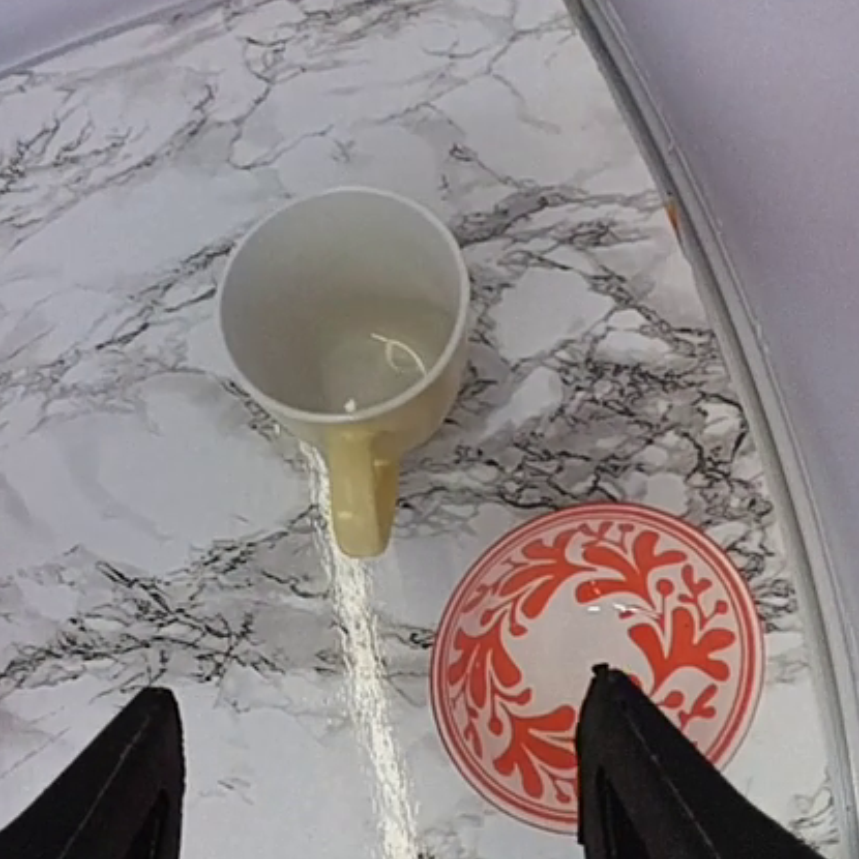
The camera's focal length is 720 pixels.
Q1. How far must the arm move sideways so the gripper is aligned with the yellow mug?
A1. left 0.3 inches

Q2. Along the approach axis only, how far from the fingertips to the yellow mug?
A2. 7.9 inches

